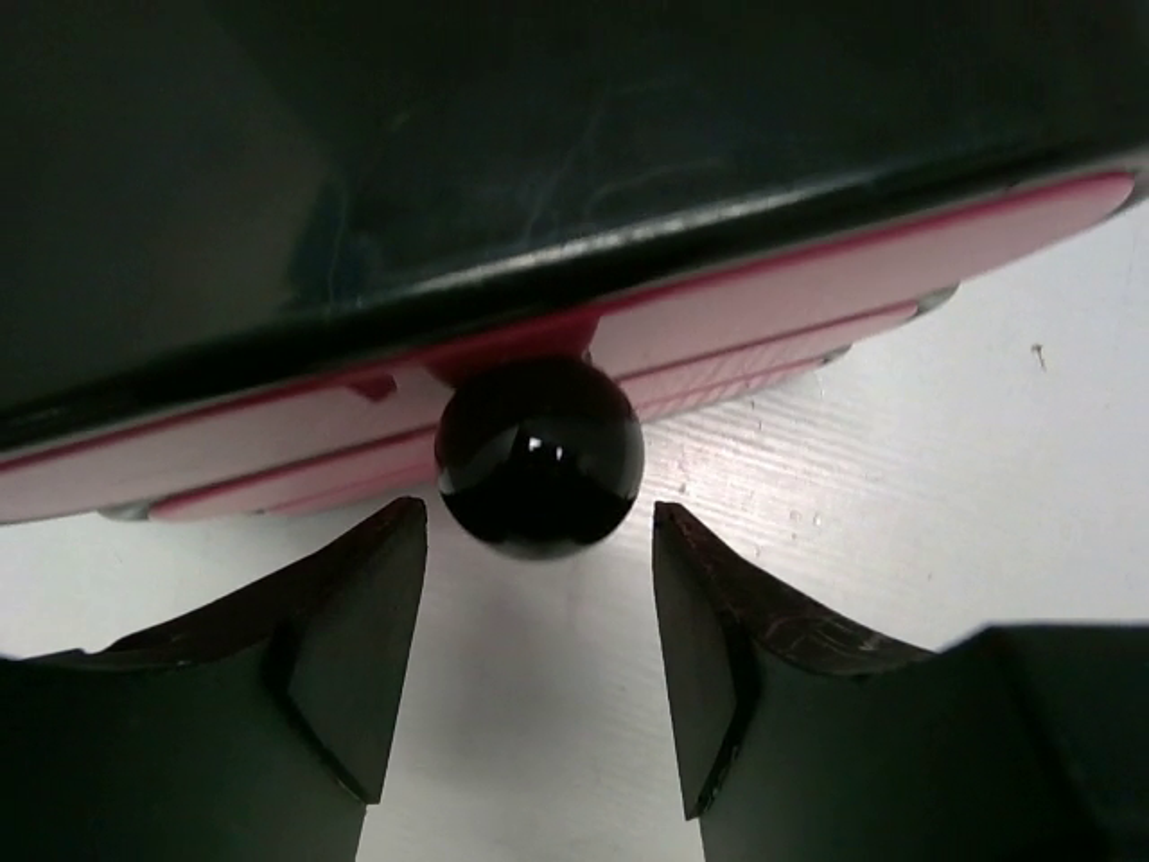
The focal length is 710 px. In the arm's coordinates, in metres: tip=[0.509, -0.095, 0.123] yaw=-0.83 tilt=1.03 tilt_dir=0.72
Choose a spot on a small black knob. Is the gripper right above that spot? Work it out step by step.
Small black knob: pixel (541, 435)
Going straight down, the gripper lands at: (535, 517)
Error right in the image ≈ 0.001 m
Error up in the image ≈ 0.009 m
Image right, in the arm's axes = (cos(yaw), sin(yaw)) = (cos(-0.83), sin(-0.83)) = (0.675, -0.738)
Image up, in the arm's axes = (-sin(yaw), cos(yaw)) = (0.738, 0.675)
Move = error right × image right + error up × image up = 0.001 × (0.675, -0.738) + 0.009 × (0.738, 0.675) = (0.007, 0.005) m
Goal = tip + move = (0.509, -0.095) + (0.007, 0.005) = (0.516, -0.090) m
Distance to move = √(0.007² + 0.005²) = 0.009 m
Lined up (within 0.02 m)? 0.009 < 0.02, so yes
